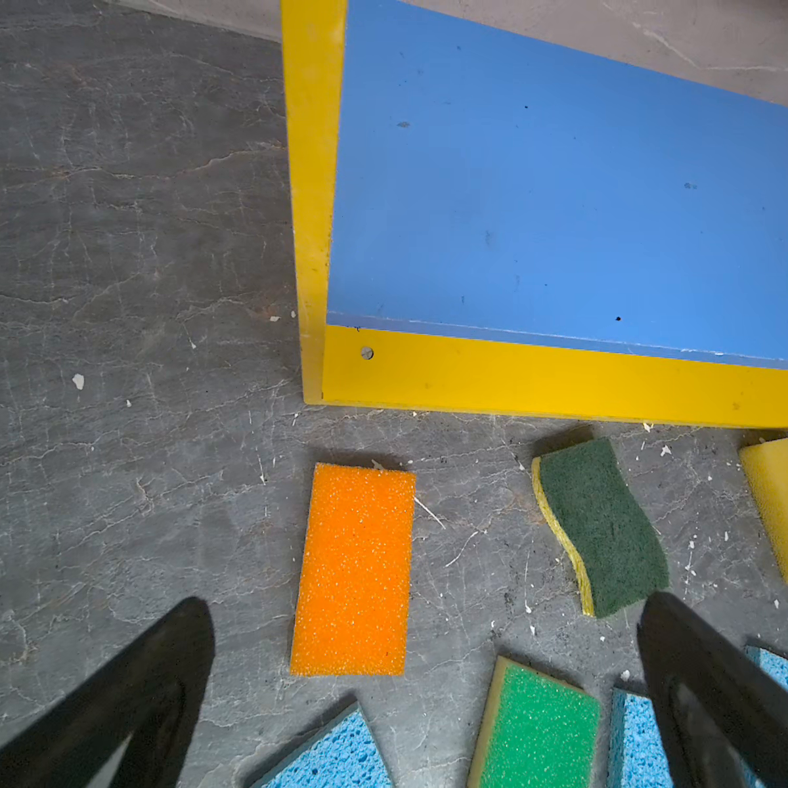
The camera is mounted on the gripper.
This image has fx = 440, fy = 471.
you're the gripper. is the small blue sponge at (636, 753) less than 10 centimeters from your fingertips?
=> No
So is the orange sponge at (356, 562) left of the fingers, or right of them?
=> left
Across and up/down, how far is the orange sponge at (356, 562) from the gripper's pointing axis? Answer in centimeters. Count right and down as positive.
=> [-4.5, 13.6]
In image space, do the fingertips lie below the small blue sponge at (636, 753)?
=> No
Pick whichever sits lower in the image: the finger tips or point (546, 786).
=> Point (546, 786)
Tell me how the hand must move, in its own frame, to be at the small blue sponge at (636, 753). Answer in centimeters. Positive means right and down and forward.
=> [13.6, 24.7, 9.1]
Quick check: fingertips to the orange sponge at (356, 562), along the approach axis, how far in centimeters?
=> 13.8
